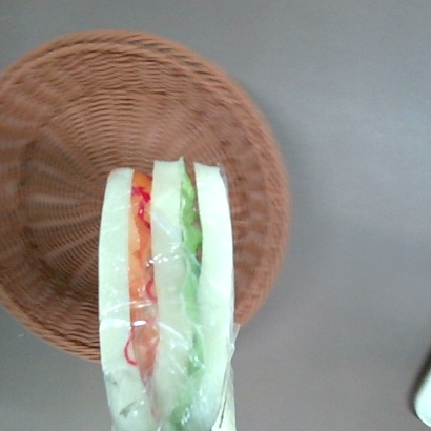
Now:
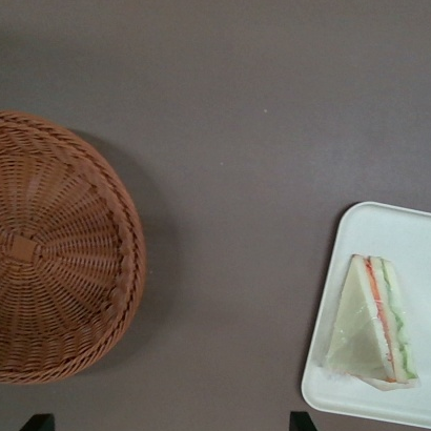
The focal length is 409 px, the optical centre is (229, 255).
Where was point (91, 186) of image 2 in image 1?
[221, 143]
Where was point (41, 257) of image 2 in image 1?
hidden
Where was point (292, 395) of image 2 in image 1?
[400, 407]
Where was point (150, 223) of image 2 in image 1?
hidden
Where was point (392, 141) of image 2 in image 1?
out of view
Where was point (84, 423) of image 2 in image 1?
hidden
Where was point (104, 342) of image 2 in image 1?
hidden
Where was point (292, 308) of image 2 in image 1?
[423, 314]
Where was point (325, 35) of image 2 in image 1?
out of view
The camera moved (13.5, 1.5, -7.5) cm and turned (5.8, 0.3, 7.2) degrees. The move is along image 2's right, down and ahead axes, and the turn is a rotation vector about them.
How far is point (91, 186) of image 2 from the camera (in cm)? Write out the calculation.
In image 1: (221, 143)
Lens distortion: small
With the camera's turn undone = (221, 143) rotated by (-5.8, -0.3, -7.2) degrees = (208, 188)
Parallax in x = 208 − 91 = 117 px
Pixels from centre = 208 − 229 = -21 px
Depth = (focal length × move right − pixels from centre × move ahead) ÷ parallax = (409 × 13.5 − (-21) × (-7.5)) ÷ 117 = (5521.5 − 157.5) ÷ 117 = 5364 ÷ 117 = 45.8 cm
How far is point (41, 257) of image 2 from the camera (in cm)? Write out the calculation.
In image 1: hidden, so can't triangulate
Depth ≈ 46.8 cm
